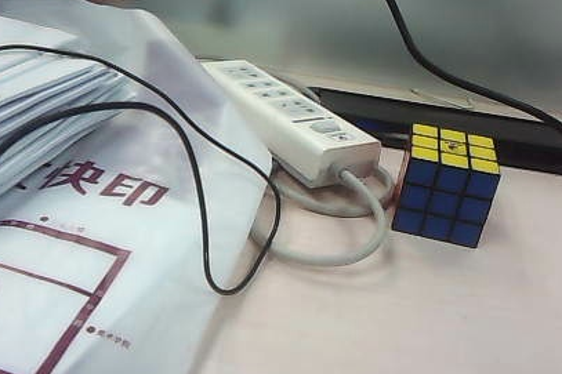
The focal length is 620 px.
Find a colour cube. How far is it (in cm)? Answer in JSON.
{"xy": [449, 174], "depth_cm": 40.2}
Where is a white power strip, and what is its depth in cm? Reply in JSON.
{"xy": [315, 144], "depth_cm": 43.5}
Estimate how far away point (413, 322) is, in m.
0.352
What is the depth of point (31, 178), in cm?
37.0
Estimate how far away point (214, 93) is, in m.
0.451
